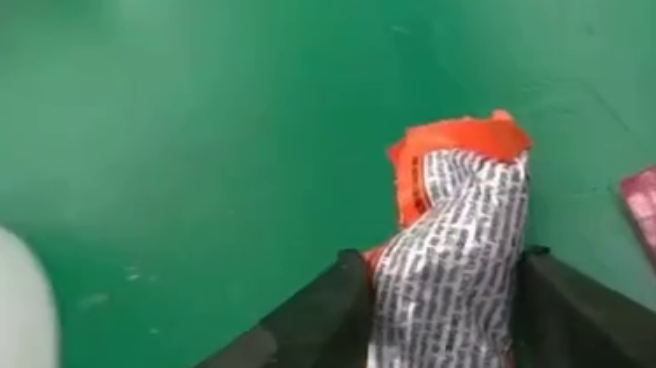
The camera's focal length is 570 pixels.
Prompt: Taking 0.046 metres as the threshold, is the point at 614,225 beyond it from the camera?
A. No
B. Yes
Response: B

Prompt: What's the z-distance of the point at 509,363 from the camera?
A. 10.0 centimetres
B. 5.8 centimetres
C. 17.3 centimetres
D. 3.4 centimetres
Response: A

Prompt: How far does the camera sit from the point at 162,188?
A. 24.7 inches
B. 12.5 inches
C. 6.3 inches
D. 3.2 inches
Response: C

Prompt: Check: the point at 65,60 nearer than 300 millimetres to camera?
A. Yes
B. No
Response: A

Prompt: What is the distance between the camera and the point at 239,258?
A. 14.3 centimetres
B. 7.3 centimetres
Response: A

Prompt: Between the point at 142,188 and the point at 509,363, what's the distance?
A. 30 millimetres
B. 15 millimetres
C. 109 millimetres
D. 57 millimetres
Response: C

